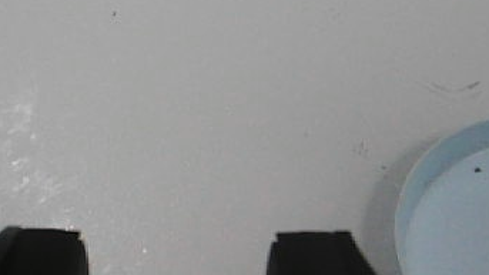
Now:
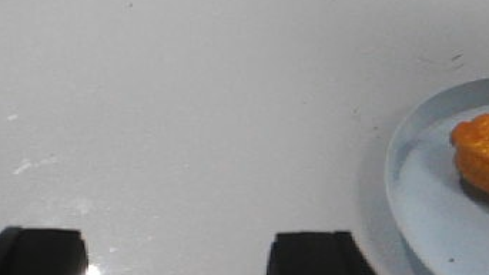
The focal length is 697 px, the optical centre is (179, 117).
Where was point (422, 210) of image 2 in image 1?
[432, 265]
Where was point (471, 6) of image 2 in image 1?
[485, 25]
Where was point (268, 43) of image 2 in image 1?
[265, 63]
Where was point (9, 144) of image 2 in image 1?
out of view
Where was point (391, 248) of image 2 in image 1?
out of view
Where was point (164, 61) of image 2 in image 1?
[150, 82]
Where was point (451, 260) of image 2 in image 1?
out of view
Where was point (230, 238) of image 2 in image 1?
out of view
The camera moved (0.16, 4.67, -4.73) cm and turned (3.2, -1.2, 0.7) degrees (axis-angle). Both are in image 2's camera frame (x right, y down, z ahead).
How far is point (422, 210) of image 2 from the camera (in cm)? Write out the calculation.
Match in image 1: (432, 265)
Lens distortion: small
Corrected for the turn = (432, 265) rotated by (-3.2, 1.2, -0.7) degrees = (454, 304)
Shift in y = 304 - 210 = 94 px
Pixels from centre = 304 - 117 = 187 px
Depth = (focal length × move down - pixels from centre × move ahead) / shift = (697 × 4.67 - 187 × (-4.73)) / 94 = (3254.99 - (-884.51)) / 94 = 4139.5 / 94 = 44.0 cm
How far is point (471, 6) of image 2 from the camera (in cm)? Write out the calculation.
Match in image 1: (485, 25)
Lens distortion: small
Corrected for the turn = (485, 25) rotated by (-3.2, 1.2, -0.7) degrees = (500, 60)
Shift in y = 60 - 6 = 54 px
Pixels from centre = 60 - 117 = -57 px
Depth = (focal length × move down - pixels from centre × move ahead) / shift = (697 × 4.67 - (-57) × (-4.73)) / 54 = (3254.99 - 269.61) / 54 = 2985.38 / 54 = 55.3 cm
